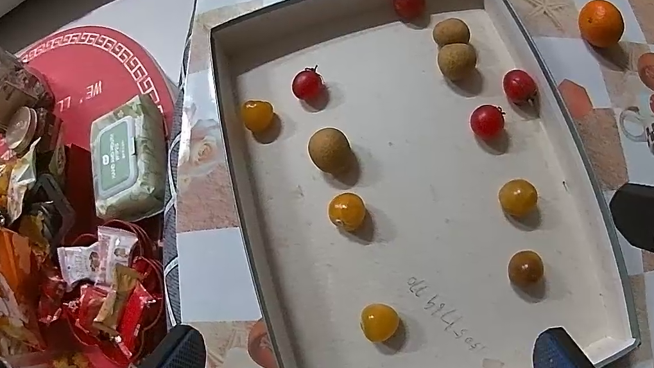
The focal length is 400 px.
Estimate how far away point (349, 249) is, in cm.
24.4
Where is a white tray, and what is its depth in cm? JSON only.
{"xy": [439, 237], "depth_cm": 24.2}
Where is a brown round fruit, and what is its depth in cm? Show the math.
Pixel: (329, 148)
Endpoints: (319, 129), (339, 170)
Size in pixels = sqrt((339 - 319)^2 + (170 - 129)^2) = 46 px
Actual size: about 2.8 cm
Distance = focal length * actual size / size in pixels = 400 * 2.8 / 46 = 24.3 cm
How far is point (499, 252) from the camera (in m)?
0.238
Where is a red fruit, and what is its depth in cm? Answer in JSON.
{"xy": [486, 119], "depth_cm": 23.8}
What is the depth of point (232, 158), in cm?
23.2
